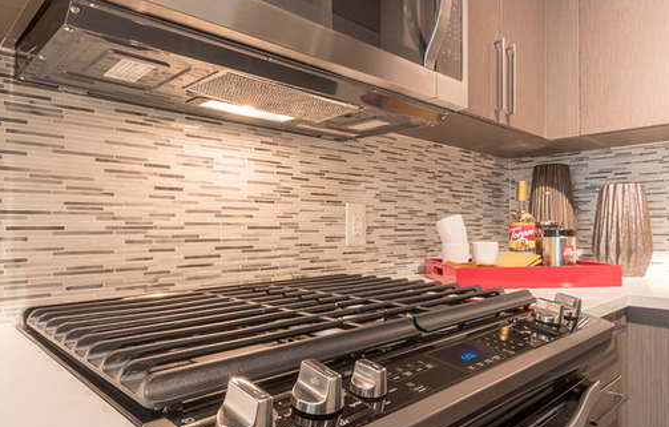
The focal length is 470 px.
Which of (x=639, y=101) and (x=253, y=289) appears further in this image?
(x=639, y=101)

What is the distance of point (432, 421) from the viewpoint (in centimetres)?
47

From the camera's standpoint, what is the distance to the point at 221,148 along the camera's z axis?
1.15 m

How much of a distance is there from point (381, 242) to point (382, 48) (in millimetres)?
745

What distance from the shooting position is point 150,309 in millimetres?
830

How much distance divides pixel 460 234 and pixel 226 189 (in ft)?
2.61

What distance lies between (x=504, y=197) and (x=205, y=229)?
1489 millimetres

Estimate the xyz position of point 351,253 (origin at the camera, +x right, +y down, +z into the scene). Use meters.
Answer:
(0.06, 0.13, 1.46)

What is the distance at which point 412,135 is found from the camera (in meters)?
1.61

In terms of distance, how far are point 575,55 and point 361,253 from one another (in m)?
1.06

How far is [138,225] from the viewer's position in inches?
40.0

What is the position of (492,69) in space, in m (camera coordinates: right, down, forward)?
(0.50, -0.45, 1.44)

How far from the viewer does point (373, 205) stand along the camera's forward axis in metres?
1.52

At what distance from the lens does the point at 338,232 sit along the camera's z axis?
1.42m

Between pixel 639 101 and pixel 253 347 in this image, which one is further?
pixel 639 101

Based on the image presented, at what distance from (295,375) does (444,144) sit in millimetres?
1413

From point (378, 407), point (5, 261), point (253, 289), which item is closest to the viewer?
point (378, 407)

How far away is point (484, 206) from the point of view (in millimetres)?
1995

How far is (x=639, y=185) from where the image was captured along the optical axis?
163 centimetres

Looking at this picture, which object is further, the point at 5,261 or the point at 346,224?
the point at 346,224

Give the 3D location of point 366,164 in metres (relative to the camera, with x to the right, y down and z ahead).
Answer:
(0.10, -0.16, 1.50)

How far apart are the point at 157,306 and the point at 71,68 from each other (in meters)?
0.43

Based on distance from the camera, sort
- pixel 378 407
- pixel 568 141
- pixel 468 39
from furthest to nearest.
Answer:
pixel 568 141 → pixel 468 39 → pixel 378 407
